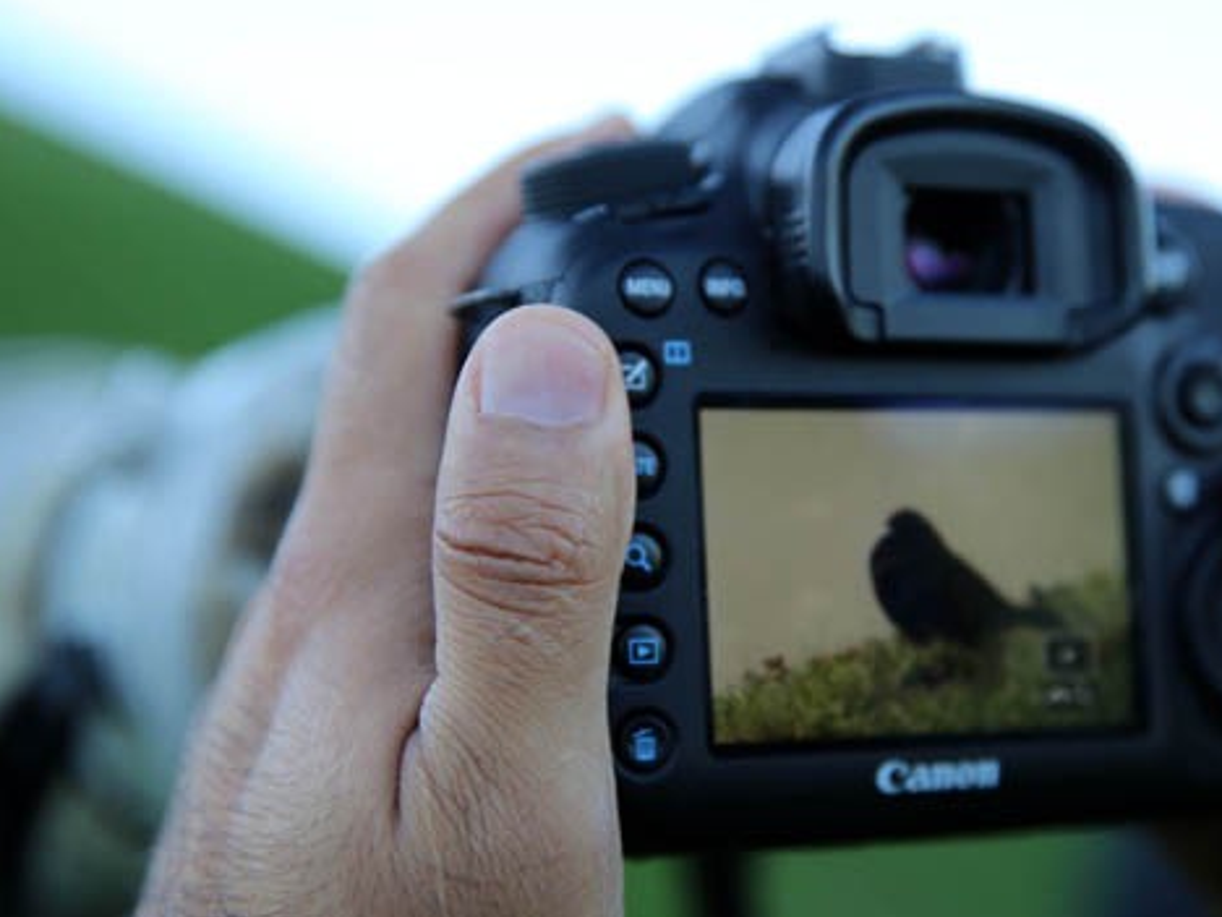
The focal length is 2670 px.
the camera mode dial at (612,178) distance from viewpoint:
36.0 cm.
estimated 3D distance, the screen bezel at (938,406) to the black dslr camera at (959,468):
0.9 cm.
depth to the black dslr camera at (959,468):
37.8 cm.
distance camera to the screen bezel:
37.7 cm.
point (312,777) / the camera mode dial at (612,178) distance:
9.1 cm.
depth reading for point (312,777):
32.4 cm.
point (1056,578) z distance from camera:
38.6 cm.
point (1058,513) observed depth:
38.8 cm.
